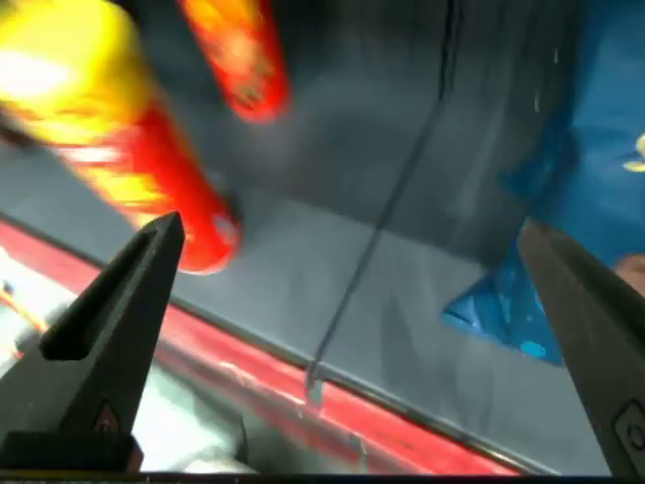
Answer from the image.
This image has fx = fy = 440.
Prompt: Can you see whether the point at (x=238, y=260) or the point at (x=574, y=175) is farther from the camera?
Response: point at (x=238, y=260)

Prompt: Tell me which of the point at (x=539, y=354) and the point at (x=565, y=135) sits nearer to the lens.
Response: point at (x=565, y=135)

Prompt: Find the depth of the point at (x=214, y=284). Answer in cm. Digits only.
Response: 37.0

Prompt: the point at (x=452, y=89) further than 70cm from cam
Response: no

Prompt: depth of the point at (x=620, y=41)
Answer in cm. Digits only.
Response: 19.1

